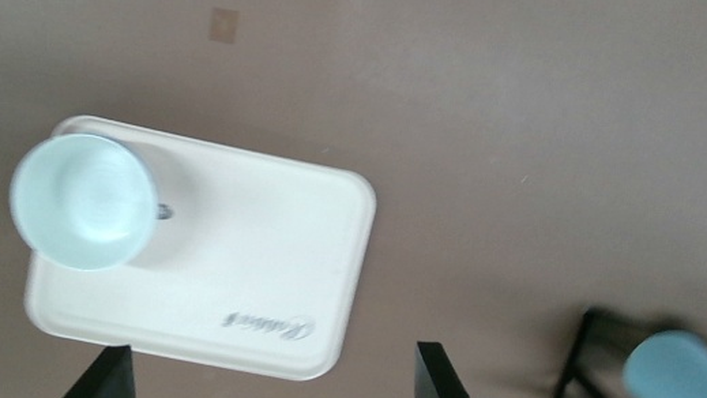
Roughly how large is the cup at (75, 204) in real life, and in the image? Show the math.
Actual span ≈ 12.0 cm
Edge pixels: (17, 226), (151, 177)
Span in pixels = sqrt((151 - 17)^2 + (226 - 177)^2) = 143 px
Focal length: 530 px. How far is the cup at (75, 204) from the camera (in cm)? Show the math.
Distance from the camera = focal length * actual span / span in pixels = 530 * 12.0 / 143 = 44.5 cm
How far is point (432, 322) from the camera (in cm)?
54.1
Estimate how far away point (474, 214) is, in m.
0.524
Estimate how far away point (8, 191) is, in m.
0.494
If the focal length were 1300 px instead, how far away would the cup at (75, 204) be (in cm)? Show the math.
Distance from the camera = focal length * actual span / span in pixels = 1300 * 12.0 / 143 = 109.1 cm
